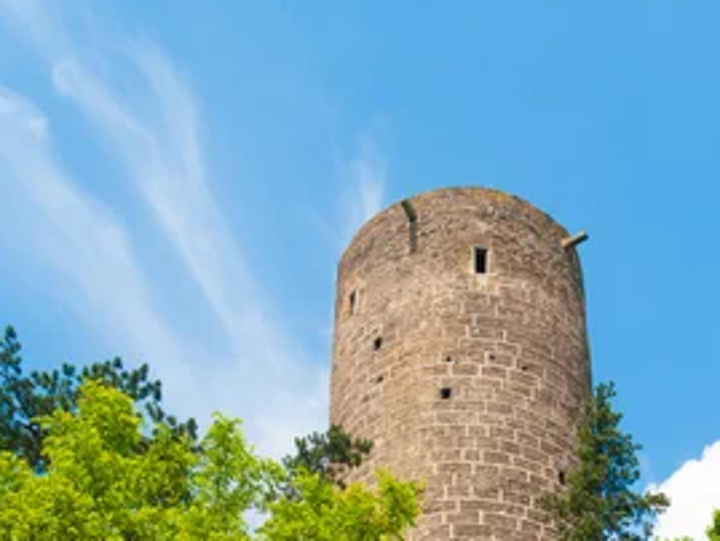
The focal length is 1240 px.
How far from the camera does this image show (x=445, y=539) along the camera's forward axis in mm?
21765

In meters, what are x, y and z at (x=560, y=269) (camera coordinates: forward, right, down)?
(26.28, 4.18, 0.00)

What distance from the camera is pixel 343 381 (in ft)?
83.0

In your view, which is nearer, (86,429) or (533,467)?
(86,429)

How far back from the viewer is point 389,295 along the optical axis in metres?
25.4

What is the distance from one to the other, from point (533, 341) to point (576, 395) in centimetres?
143

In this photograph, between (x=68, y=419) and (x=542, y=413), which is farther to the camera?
(x=542, y=413)

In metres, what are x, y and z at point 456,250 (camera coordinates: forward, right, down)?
(25.32, 1.93, -0.38)

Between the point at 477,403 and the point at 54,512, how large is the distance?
14.2m

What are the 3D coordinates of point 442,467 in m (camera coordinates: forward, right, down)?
(22.55, 1.52, 3.59)

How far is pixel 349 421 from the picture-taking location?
24469 millimetres

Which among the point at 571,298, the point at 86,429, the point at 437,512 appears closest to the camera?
the point at 86,429

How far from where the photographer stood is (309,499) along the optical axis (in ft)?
37.7

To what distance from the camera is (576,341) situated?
84.0ft

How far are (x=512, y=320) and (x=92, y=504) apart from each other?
594 inches

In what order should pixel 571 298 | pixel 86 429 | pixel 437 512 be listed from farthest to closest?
pixel 571 298
pixel 437 512
pixel 86 429

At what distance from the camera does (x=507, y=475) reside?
2263cm

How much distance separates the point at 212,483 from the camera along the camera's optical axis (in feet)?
40.5

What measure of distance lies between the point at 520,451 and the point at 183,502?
11399 millimetres

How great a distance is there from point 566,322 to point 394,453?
490 centimetres

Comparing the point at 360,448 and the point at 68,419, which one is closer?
the point at 68,419

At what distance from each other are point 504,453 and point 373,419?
8.73 feet

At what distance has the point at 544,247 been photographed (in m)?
26.2
